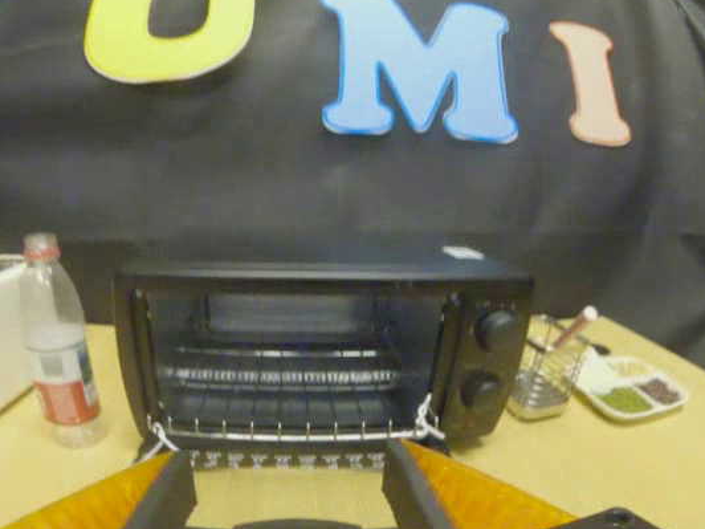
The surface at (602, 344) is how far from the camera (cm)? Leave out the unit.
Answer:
68.2
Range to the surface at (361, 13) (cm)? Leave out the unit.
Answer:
63.8
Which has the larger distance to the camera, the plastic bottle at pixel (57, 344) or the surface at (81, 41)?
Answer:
surface at (81, 41)
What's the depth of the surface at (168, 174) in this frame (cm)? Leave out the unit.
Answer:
62.7
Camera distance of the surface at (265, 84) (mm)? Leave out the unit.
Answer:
630
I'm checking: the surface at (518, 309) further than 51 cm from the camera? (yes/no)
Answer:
No
